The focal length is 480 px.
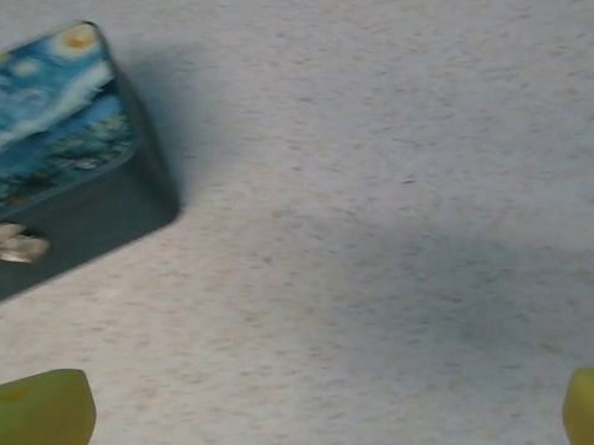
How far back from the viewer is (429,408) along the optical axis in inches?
9.56

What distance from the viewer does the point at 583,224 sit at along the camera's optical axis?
27.4cm

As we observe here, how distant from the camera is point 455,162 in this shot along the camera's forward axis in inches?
12.11

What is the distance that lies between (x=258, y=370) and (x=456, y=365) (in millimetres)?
106

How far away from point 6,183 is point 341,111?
21.1 centimetres

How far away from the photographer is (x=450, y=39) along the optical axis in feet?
1.177

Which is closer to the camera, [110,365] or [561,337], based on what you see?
[561,337]

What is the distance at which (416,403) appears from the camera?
0.245 meters

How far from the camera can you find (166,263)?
30.8cm

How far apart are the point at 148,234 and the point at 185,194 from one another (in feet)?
0.118

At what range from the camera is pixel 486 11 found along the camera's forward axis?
0.367 metres

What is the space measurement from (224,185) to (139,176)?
0.070m

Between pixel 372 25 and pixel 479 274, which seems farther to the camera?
pixel 372 25

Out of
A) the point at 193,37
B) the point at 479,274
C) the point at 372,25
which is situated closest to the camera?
the point at 479,274

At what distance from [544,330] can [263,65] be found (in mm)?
271

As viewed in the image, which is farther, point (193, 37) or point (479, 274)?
point (193, 37)

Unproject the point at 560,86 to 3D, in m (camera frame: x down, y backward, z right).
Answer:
(-0.094, -0.322, 0.183)

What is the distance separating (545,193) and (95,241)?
0.278 metres

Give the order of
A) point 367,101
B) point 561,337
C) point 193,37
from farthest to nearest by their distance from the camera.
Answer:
1. point 193,37
2. point 367,101
3. point 561,337

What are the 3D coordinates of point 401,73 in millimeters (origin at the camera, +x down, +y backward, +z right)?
(-111, -351, 77)

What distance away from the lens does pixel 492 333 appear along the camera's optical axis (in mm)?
254

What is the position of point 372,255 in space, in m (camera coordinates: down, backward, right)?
(0.019, -0.288, 0.045)

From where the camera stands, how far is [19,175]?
262 mm
